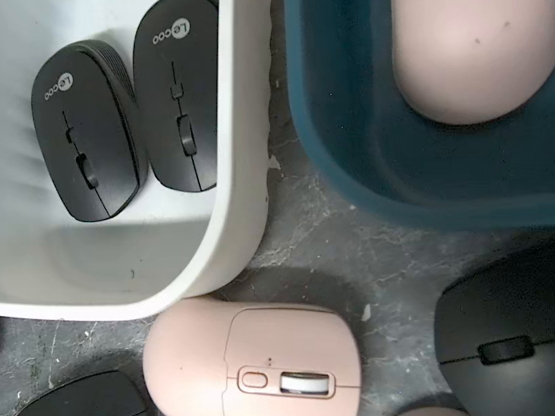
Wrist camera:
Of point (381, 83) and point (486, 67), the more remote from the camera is point (381, 83).
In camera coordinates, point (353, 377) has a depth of 18 cm.
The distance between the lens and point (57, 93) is 25 cm.
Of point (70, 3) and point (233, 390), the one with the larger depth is point (70, 3).
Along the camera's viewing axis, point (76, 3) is 29 cm out.
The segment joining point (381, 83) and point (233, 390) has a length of 14 cm.
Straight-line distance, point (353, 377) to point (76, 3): 26 cm.
